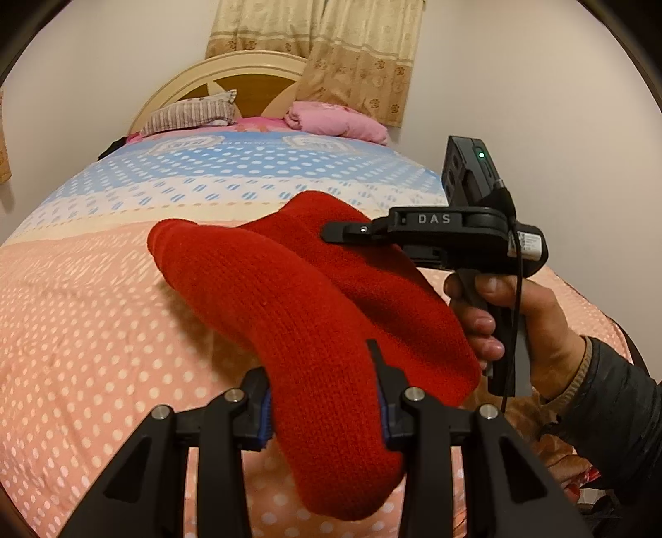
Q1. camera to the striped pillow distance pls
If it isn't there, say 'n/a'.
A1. ~1096 mm

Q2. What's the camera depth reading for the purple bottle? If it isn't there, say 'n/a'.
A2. n/a

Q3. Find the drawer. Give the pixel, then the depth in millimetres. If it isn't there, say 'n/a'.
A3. n/a

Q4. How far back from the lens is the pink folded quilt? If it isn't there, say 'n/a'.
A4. ~1160 mm

